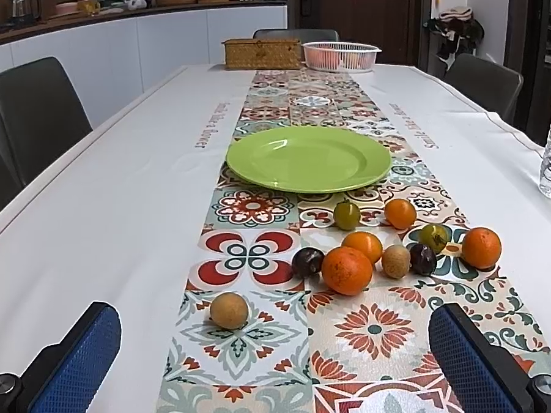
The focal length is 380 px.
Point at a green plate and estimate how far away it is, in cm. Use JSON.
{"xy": [304, 159], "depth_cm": 52.0}
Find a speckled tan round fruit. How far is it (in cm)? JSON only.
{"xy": [229, 311], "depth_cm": 25.7}
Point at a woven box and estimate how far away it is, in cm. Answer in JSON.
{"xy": [243, 54], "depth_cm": 117.8}
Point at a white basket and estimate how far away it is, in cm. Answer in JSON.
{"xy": [351, 57], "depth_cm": 113.7}
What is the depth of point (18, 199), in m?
0.442
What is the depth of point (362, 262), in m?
0.286
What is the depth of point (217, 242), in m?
0.362
